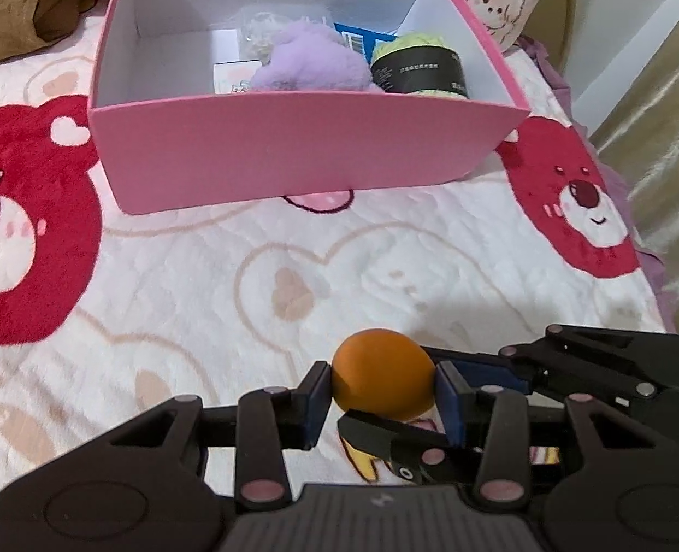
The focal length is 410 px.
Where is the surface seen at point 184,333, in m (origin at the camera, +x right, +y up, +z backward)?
(-0.095, -0.035, -0.238)

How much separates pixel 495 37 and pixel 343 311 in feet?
1.321

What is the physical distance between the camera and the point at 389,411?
0.141 m

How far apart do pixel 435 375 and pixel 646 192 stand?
0.778m

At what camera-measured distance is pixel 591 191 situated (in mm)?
395

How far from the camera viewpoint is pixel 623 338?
15.0 centimetres

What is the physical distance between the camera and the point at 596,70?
78.2 centimetres

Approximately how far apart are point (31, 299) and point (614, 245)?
528 mm

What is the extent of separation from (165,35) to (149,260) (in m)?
0.236

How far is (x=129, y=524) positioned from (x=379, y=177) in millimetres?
288

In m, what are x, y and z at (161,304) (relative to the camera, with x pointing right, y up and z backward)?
(-0.112, -0.017, -0.240)

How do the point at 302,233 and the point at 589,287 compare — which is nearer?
the point at 302,233

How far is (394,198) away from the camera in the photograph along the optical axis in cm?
32.2

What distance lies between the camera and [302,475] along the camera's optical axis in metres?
0.218

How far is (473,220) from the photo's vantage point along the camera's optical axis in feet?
1.093

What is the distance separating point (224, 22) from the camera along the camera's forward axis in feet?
1.095

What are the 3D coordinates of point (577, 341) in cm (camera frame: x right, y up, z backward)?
(10.4, -2.9, -15.7)

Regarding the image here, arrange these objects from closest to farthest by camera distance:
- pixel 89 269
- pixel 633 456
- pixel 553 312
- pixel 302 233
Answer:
pixel 633 456 < pixel 89 269 < pixel 302 233 < pixel 553 312

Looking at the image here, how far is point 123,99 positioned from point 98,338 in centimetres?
17.6

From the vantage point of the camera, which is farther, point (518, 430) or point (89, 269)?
point (89, 269)

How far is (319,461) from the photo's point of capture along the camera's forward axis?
22.5cm

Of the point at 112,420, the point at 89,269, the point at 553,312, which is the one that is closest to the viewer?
the point at 112,420

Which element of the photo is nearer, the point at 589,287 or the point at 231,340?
the point at 231,340
